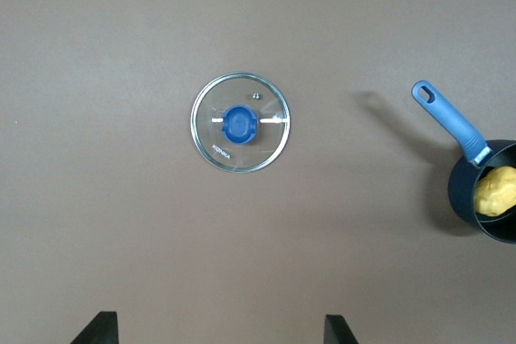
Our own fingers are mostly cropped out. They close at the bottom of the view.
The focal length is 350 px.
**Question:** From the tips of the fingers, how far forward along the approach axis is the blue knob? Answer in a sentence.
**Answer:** To be level with the blue knob, the gripper must still advance 413 mm.

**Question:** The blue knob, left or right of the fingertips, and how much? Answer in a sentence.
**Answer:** Laterally, the blue knob lies away from the gripper tips by 3 mm right.

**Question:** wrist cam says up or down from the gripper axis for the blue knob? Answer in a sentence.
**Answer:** For the fingers to point right at the blue knob, the wrist-cam view says move up.

